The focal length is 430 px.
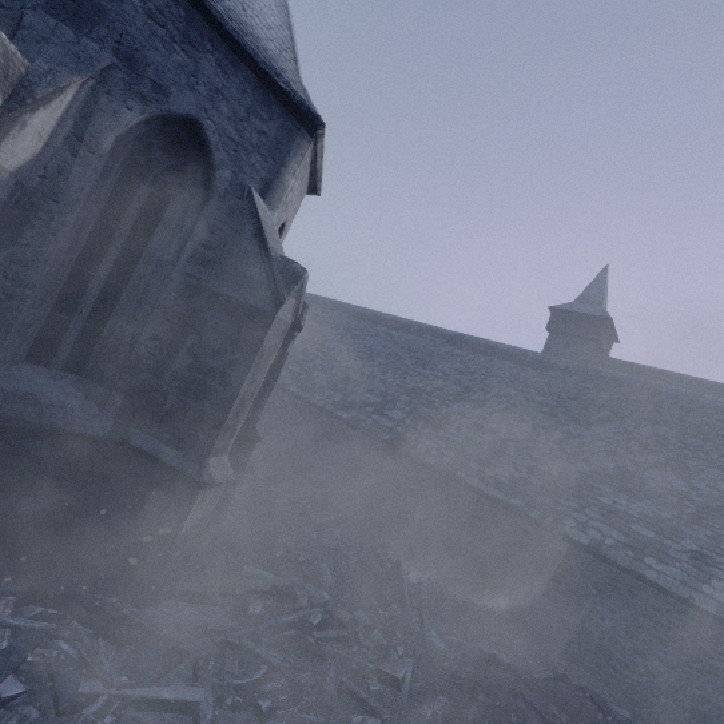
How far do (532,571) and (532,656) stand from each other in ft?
7.10

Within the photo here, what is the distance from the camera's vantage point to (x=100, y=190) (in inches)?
202

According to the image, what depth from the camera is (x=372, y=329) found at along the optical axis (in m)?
24.7

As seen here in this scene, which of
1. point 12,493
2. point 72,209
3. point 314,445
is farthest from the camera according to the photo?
point 314,445

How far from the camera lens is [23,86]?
3.82 metres

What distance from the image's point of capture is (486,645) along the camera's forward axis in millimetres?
9396

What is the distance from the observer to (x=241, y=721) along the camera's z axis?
518cm

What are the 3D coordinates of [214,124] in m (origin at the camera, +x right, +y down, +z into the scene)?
(-1.90, -3.08, 5.57)

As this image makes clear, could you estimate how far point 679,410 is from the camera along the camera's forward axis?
14906 mm

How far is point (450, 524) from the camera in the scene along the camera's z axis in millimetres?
13088

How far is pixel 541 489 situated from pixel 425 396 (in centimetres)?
629

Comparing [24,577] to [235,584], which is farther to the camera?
[235,584]

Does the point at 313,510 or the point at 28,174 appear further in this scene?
the point at 313,510

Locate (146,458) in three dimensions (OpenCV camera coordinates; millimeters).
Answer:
(-2830, 1272, 5797)

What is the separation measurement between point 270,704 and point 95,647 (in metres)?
2.19

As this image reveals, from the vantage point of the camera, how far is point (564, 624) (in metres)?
10.6

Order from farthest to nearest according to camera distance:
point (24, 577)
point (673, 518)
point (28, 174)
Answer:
1. point (673, 518)
2. point (24, 577)
3. point (28, 174)

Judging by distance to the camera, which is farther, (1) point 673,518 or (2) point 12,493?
(1) point 673,518

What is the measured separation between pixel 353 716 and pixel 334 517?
7024mm

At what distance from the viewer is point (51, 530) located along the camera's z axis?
565 cm

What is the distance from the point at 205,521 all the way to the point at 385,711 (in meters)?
3.49

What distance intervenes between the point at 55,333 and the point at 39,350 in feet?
0.87

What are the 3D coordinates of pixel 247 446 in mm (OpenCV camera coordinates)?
(-2363, 1764, 9075)
